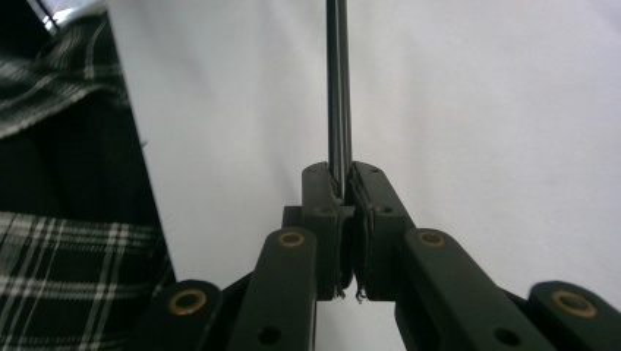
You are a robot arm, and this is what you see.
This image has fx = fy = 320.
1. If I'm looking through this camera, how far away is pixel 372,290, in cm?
Maybe 8.0 centimetres.
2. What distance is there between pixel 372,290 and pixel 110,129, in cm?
About 23.6 centimetres apart.
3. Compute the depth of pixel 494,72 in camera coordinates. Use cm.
Pixel 494,72 sits about 18.8 centimetres away.
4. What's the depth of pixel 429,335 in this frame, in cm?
Pixel 429,335 sits about 6.0 centimetres away.
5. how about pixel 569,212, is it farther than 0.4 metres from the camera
No.
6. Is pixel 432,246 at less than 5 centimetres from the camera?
No.
